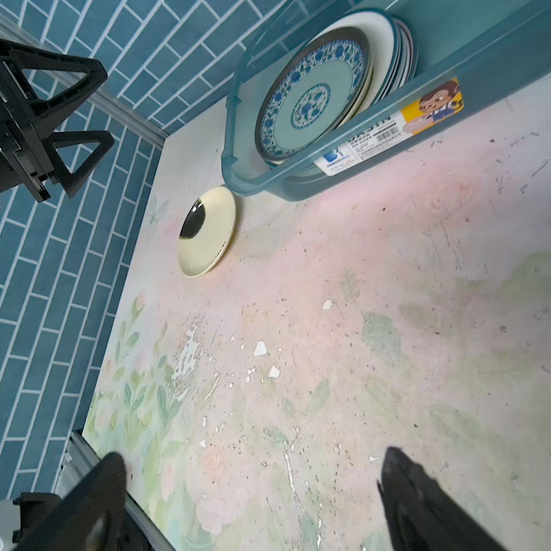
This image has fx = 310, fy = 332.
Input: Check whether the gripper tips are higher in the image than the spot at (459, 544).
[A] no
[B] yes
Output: [B] yes
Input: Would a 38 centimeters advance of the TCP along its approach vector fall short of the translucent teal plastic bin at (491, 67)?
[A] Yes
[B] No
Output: [B] No
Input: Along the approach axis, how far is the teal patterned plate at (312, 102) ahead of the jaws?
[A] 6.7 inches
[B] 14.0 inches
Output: [B] 14.0 inches
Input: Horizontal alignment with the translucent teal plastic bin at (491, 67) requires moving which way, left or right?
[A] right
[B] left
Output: [A] right
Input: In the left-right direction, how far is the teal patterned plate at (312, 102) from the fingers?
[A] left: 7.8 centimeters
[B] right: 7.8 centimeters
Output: [B] right: 7.8 centimeters
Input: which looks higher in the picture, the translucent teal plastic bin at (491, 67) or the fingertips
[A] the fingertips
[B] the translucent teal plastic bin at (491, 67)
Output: [B] the translucent teal plastic bin at (491, 67)
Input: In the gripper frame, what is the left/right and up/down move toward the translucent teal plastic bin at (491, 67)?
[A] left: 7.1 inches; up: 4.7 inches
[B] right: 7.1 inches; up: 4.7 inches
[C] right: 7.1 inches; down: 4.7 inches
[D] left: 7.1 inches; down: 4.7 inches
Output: [B] right: 7.1 inches; up: 4.7 inches
